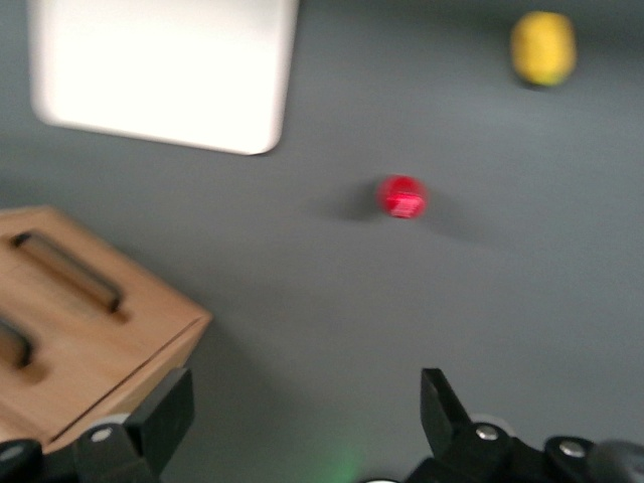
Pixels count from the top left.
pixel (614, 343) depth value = 584 mm.
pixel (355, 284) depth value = 609 mm.
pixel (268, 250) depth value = 614 mm.
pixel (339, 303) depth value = 619 mm.
